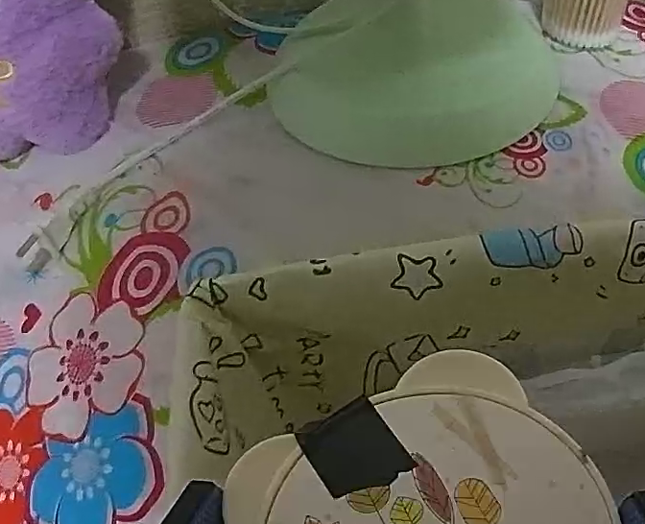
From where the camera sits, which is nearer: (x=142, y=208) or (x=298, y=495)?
(x=298, y=495)

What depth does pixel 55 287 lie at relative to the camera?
0.974 feet

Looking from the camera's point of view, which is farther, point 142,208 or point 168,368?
point 142,208

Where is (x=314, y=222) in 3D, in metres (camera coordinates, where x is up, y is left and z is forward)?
(0.019, 0.004, 0.289)

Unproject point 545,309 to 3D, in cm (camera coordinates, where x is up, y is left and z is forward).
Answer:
(-1.3, -6.4, 16.1)

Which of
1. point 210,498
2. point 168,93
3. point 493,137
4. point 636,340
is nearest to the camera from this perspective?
point 210,498

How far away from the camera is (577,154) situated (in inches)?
11.43

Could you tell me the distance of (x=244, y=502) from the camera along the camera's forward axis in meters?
0.108

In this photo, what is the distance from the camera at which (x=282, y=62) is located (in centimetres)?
34.7

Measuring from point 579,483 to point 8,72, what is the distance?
35.4 centimetres

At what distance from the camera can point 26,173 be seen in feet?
1.183

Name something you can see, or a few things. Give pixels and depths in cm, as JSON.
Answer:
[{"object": "purple plush", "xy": [14, 0], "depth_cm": 28.2}, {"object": "green fabric storage box", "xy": [509, 260], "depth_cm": 14.7}]

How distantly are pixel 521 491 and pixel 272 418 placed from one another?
0.102 meters

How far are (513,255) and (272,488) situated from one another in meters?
0.084

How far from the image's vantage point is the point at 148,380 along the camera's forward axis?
10.03 inches

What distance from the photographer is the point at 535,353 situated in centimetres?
17.6

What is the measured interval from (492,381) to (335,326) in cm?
5.7

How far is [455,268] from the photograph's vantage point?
14.9 cm
